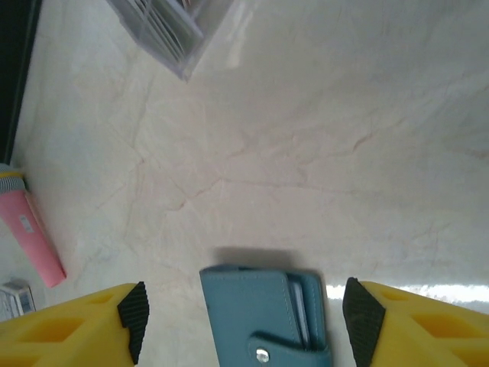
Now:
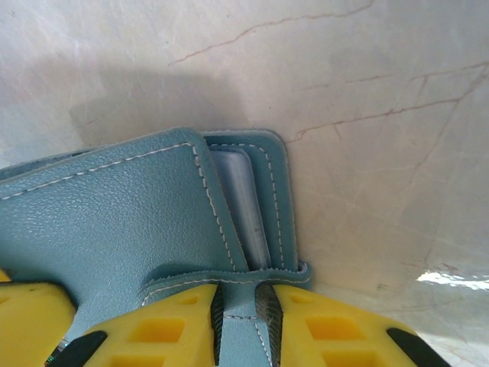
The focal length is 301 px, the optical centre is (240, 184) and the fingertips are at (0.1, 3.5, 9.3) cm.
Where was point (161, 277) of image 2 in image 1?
[259, 336]
